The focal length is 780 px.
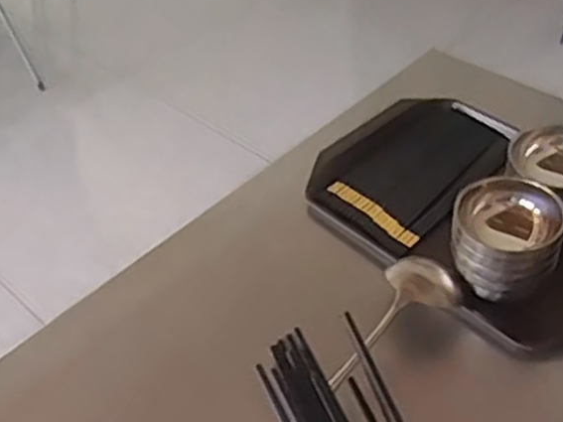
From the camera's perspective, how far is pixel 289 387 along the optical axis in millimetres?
379

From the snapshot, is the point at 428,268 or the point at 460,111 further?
the point at 460,111

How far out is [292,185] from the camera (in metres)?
1.058

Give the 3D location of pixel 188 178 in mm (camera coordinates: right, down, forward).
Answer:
(-274, -97, 2325)

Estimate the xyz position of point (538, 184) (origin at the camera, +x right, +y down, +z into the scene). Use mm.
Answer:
(283, -29, 847)

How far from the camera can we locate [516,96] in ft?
3.637

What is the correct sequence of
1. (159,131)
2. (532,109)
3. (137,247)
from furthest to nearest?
(159,131) → (137,247) → (532,109)

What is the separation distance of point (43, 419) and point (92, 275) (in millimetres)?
1152

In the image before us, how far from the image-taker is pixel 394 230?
0.964m

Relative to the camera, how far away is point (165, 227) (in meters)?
2.170

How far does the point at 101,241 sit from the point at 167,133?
48.7 cm

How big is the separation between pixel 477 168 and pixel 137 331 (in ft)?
1.696

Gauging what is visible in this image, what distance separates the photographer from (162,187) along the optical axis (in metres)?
2.362

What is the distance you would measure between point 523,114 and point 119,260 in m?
1.304

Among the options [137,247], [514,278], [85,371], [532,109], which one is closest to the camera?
[514,278]

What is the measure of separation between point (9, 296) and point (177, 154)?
707mm

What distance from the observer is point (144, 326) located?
1.025m

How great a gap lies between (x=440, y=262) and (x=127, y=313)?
408 millimetres

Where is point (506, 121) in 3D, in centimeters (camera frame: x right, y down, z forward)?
(31.4, -12.5, 107.6)

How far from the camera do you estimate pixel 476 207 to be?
33.10 inches

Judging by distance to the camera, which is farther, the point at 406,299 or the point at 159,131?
the point at 159,131

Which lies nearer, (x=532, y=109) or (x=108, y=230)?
(x=532, y=109)

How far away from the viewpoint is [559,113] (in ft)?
3.566
